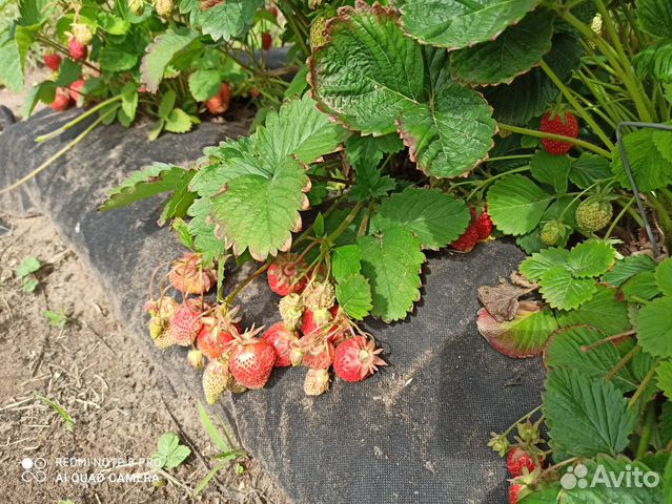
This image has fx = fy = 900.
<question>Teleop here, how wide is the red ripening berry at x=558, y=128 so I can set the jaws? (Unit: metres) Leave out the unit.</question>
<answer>0.03</answer>
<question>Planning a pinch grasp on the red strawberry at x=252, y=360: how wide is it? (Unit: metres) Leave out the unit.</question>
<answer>0.03</answer>
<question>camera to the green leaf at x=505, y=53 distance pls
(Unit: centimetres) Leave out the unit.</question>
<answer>50</answer>
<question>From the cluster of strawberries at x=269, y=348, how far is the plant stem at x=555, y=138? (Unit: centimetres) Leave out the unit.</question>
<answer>22</answer>
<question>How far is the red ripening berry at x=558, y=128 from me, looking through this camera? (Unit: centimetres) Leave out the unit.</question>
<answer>57</answer>
